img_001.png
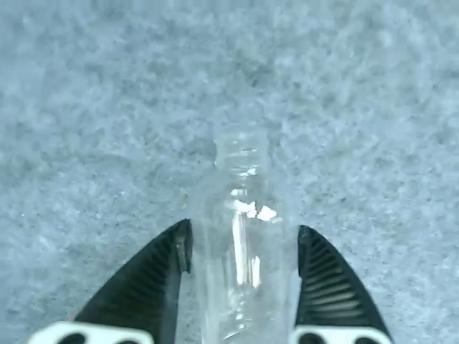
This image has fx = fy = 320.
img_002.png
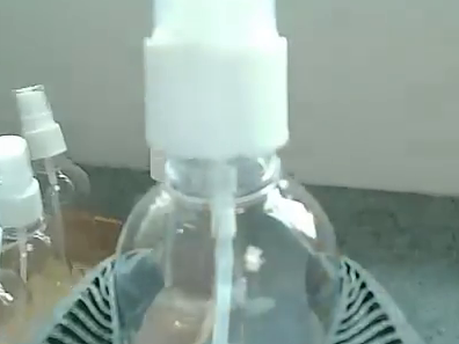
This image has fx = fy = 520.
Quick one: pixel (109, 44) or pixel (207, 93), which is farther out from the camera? The farther one is pixel (109, 44).
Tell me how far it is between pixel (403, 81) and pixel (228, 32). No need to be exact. They're about 36 cm apart.
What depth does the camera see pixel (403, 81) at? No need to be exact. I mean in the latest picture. 41 cm from the camera.
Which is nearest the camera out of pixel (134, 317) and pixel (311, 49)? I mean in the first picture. Going with pixel (134, 317).
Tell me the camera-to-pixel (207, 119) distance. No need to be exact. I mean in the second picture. 9 cm or so.
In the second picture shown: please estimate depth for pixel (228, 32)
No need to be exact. About 8 cm from the camera.
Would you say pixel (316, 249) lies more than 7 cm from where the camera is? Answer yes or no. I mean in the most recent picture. yes
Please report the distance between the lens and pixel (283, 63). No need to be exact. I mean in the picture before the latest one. Estimated at 12 cm.
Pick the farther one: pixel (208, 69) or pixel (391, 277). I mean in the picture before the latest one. Pixel (391, 277) is the more distant one.
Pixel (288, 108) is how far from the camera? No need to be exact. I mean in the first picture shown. Its depth is about 12 cm.
